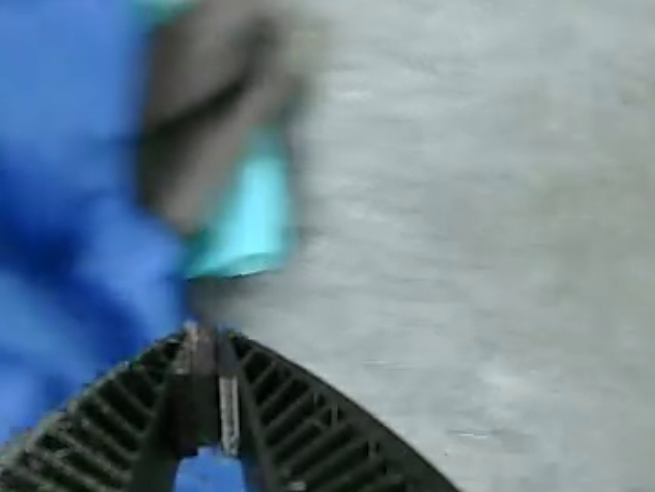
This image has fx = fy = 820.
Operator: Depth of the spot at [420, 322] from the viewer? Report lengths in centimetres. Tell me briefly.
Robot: The range from the camera to the spot at [420, 322] is 27.4 cm.
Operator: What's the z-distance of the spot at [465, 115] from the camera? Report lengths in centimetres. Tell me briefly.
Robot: The range from the camera to the spot at [465, 115] is 27.2 cm.
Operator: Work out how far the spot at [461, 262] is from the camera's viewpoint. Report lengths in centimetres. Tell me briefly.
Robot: From the lens, the spot at [461, 262] is about 27.4 cm away.
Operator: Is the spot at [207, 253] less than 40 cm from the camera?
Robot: Yep
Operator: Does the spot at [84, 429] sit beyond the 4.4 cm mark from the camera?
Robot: Yep
